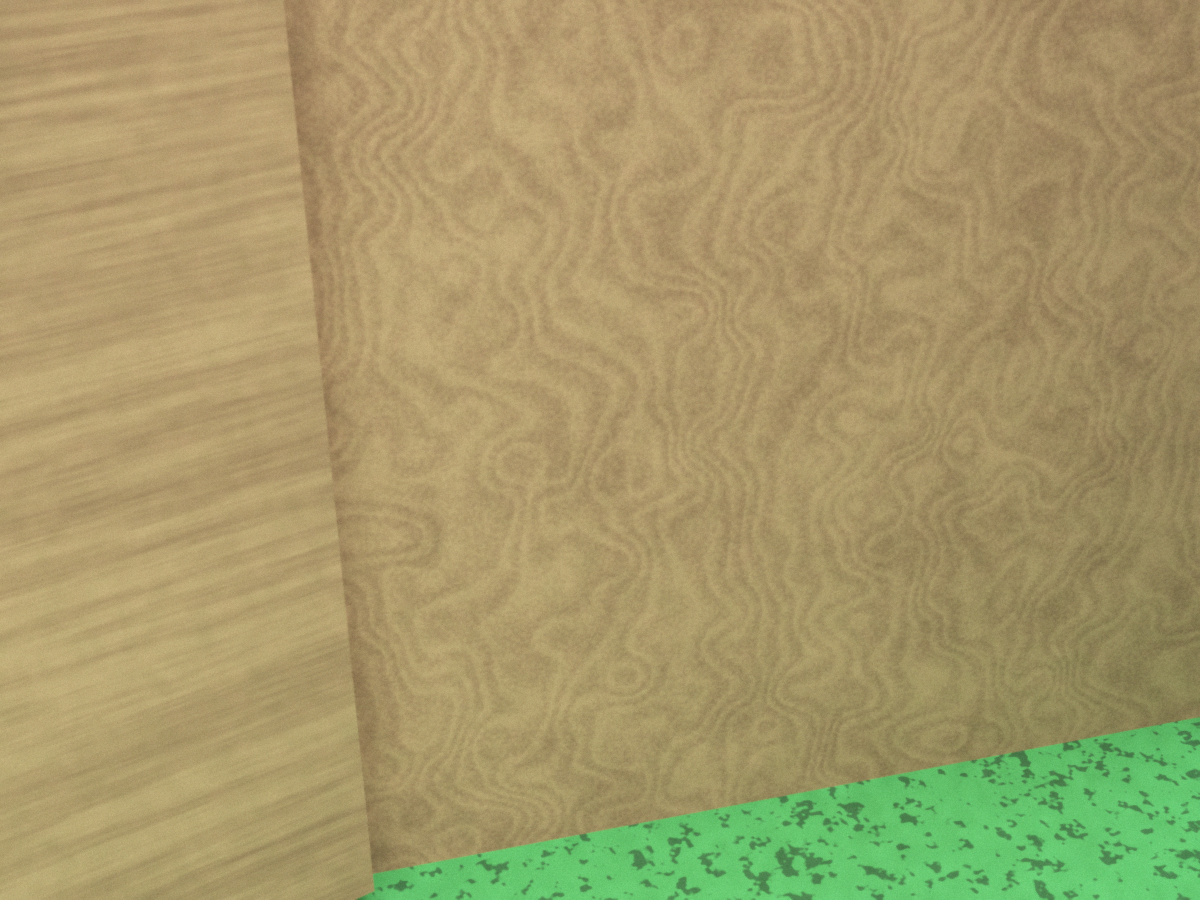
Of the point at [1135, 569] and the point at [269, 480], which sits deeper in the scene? point at [1135, 569]
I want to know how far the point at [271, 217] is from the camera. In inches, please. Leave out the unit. 12.9
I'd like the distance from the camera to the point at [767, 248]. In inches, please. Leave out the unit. 14.7
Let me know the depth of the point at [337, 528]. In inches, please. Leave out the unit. 14.9
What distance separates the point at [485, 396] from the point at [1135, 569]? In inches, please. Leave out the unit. 7.6
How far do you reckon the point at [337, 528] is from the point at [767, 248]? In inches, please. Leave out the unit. 4.6
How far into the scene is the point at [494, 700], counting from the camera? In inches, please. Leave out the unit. 16.2
